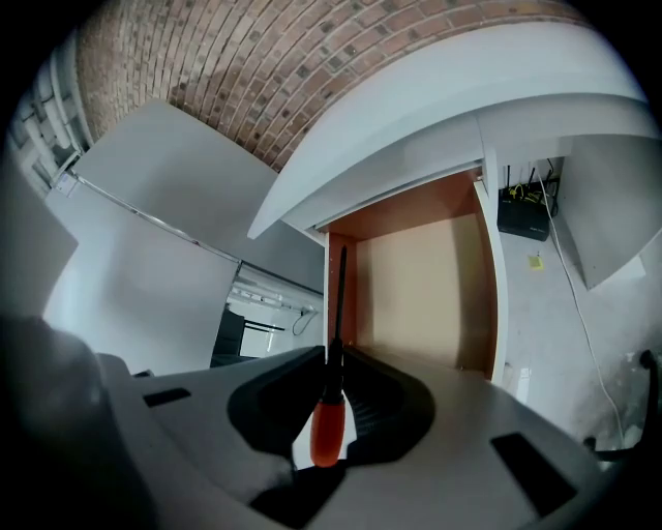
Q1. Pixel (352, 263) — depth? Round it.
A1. The camera is 39 cm from pixel (352, 263).

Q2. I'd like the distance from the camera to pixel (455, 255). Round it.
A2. It's about 24 cm away.

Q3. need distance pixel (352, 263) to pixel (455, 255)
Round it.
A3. About 23 cm.

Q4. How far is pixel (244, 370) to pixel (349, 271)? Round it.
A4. It's about 34 cm.

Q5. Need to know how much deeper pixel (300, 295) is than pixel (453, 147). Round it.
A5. Something like 67 cm.

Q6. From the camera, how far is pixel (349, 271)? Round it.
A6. Roughly 38 cm from the viewpoint.

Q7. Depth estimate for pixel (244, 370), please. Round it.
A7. Roughly 6 cm.

